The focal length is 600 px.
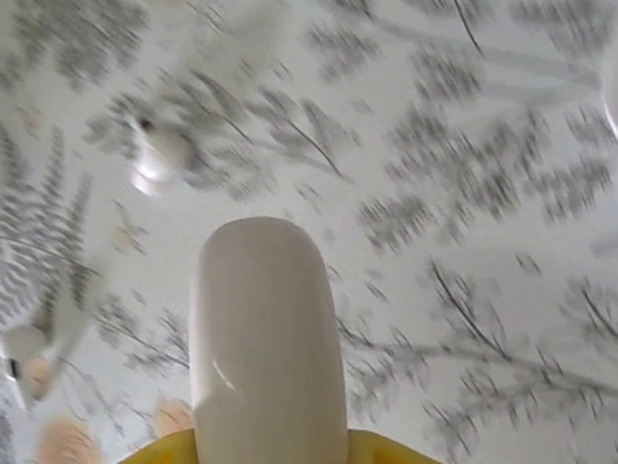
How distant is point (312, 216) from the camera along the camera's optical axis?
0.17 m

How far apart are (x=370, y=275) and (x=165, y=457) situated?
0.09 meters

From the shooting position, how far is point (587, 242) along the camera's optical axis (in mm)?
133

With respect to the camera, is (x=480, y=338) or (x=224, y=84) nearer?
(x=480, y=338)

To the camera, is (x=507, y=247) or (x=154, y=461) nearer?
(x=154, y=461)

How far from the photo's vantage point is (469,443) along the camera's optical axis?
0.14 m

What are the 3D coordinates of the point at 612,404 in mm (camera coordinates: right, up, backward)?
(63, -36, -129)

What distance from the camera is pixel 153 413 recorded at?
7.64 inches

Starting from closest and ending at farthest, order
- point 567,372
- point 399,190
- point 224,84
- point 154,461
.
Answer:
1. point 154,461
2. point 567,372
3. point 399,190
4. point 224,84

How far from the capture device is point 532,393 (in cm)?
13.7

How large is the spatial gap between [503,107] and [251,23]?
0.08 metres

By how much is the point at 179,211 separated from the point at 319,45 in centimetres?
6.8

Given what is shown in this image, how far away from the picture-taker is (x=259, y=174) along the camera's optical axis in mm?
178

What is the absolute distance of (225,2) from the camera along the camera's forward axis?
18.8 cm

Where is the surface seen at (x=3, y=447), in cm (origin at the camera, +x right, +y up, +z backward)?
(-12.5, -8.8, -23.5)

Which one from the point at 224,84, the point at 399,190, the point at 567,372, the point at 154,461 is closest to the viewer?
the point at 154,461

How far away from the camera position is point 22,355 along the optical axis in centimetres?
21.3

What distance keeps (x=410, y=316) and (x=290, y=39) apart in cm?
8.6

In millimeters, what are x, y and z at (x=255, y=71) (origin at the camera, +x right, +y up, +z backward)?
(-16, 48, -181)

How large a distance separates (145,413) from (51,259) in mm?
73

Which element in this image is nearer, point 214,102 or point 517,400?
point 517,400

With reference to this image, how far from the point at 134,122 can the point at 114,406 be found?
0.10 metres

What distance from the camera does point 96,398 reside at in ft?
0.68
